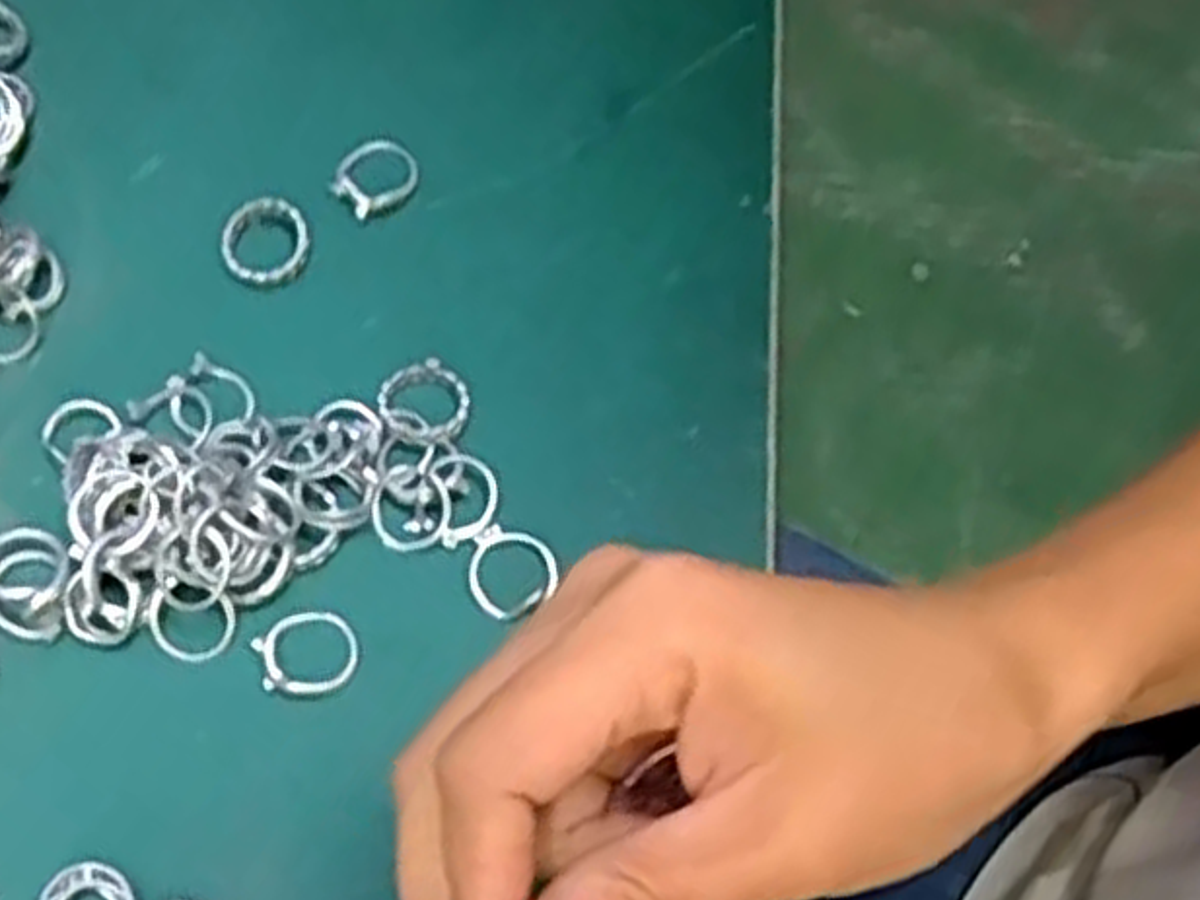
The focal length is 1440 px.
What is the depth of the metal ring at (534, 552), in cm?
35.7
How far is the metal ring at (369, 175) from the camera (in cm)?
40.2
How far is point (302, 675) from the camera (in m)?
0.348
